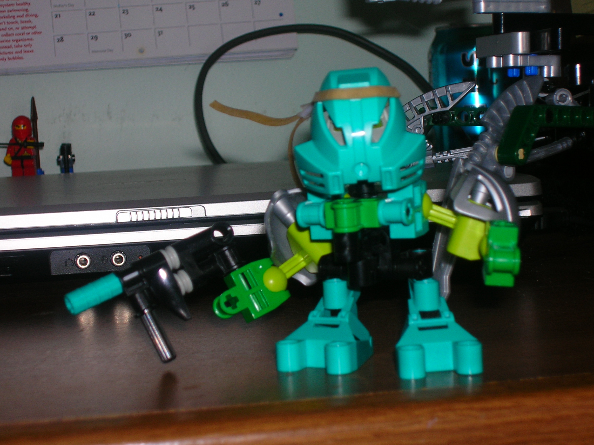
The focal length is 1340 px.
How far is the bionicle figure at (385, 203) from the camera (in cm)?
40.3
